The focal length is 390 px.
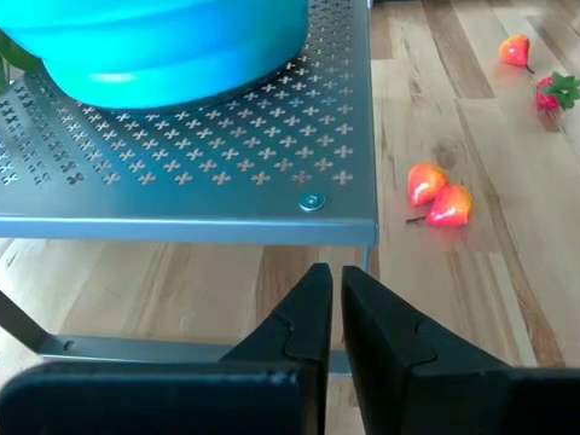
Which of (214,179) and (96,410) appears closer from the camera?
(96,410)

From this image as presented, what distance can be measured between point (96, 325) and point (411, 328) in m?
0.265

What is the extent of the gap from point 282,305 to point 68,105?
0.635 feet

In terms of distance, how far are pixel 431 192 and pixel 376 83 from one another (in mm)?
210

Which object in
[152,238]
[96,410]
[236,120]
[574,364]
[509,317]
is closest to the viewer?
[96,410]

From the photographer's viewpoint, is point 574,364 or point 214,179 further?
point 574,364

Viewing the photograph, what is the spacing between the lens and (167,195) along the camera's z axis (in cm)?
15.2

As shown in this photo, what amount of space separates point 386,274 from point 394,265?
0.011 meters

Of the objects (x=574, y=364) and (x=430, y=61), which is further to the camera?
(x=430, y=61)

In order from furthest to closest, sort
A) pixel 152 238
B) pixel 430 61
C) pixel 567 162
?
pixel 430 61 → pixel 567 162 → pixel 152 238

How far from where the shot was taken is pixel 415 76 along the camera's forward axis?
1.521ft

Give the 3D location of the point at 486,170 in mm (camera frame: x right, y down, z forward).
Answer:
(173, -41, 339)

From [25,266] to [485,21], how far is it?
0.638 m

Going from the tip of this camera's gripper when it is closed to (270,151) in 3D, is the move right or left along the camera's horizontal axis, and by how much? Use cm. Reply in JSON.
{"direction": "left", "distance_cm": 2.1}

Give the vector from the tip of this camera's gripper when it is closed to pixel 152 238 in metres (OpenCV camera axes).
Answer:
(-0.064, -0.012, 0.039)

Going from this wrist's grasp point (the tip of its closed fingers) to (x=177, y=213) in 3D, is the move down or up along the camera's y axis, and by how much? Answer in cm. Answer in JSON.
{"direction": "up", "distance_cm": 2.1}

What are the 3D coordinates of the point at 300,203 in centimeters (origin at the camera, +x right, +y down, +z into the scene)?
(0.4, -0.5, 13.9)

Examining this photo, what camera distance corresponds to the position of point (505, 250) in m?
0.280

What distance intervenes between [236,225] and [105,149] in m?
0.084

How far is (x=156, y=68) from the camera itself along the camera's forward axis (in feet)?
0.537

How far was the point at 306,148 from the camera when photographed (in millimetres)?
162

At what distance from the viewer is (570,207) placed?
301mm

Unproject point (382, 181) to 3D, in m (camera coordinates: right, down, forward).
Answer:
(0.082, -0.031, 0.344)

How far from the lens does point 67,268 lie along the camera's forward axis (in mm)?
314

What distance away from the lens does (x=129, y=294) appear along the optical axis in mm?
291

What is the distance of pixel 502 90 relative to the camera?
0.425 metres

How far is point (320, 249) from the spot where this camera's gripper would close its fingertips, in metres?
0.191
